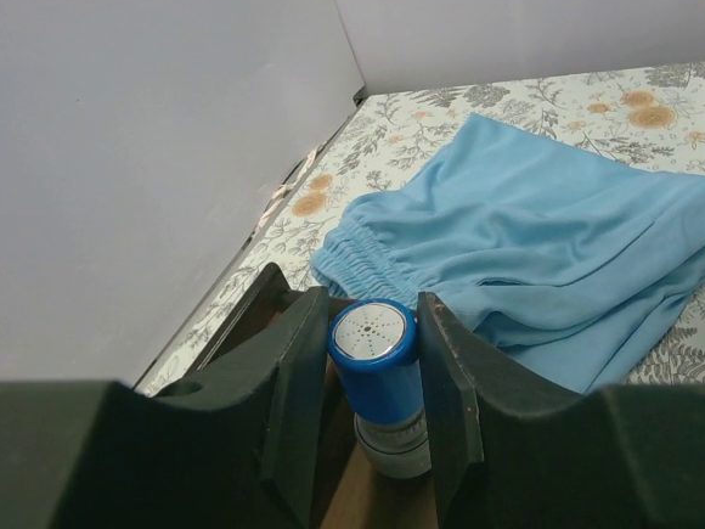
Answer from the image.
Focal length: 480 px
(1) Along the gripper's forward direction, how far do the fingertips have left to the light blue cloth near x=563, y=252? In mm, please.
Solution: The light blue cloth near x=563, y=252 is 125 millimeters ahead.
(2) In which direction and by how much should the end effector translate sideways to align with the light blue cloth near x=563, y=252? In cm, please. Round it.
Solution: It comes to 13 centimeters to the right.
